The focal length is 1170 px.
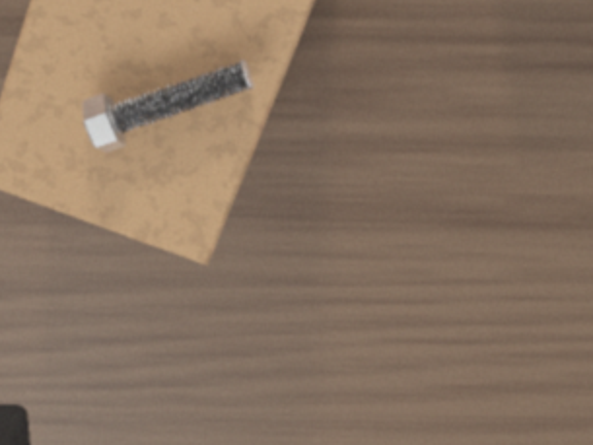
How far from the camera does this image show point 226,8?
21.5cm

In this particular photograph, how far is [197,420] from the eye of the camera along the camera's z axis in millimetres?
334

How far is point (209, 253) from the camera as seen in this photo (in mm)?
233

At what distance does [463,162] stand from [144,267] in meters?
0.090

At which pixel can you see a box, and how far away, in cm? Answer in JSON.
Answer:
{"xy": [160, 10], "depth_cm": 21.6}

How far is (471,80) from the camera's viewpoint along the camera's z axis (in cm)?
29.7

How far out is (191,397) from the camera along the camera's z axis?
1.088 feet

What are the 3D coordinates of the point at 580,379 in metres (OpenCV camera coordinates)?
(0.080, 0.044, 0.328)

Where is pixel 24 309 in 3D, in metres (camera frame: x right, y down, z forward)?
(-0.075, 0.024, 0.322)

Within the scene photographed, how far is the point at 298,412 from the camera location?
333 millimetres

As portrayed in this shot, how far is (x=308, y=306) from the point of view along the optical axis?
0.321 metres

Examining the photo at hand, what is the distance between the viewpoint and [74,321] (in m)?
0.323

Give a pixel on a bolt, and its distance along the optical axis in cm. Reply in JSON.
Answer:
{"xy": [158, 103], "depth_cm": 21.5}
